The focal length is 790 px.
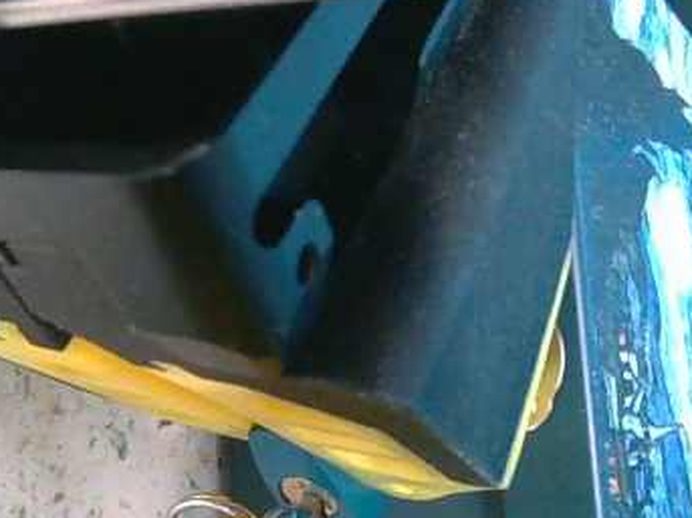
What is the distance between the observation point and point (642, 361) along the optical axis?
0.144 m

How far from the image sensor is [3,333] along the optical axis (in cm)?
7.1

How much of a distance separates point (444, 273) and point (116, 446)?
4.04 inches

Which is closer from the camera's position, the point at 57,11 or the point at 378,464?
the point at 57,11

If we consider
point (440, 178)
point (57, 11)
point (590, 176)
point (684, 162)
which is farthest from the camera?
point (684, 162)

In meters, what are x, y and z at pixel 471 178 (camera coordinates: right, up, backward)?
(0.009, 0.006, -0.063)

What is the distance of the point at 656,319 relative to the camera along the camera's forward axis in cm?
15.5

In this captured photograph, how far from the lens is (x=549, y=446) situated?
4.70 inches

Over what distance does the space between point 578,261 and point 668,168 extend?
63 mm

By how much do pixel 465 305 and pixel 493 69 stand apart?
0.074ft

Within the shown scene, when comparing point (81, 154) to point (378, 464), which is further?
point (378, 464)

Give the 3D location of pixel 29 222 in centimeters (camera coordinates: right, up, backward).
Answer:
(-1.8, 0.2, -4.4)

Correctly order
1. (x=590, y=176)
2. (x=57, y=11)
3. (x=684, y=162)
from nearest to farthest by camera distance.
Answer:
(x=57, y=11)
(x=590, y=176)
(x=684, y=162)

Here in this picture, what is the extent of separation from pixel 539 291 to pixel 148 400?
42 millimetres

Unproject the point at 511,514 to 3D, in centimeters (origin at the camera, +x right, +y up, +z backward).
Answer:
(2.4, -3.8, -12.0)

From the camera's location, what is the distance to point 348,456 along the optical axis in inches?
3.18

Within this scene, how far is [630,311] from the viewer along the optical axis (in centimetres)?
14.3

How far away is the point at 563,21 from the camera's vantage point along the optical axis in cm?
7.9

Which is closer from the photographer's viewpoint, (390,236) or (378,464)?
(390,236)

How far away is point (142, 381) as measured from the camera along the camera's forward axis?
78mm

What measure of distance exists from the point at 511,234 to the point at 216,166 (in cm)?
3.3

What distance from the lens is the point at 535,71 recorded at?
7.2cm
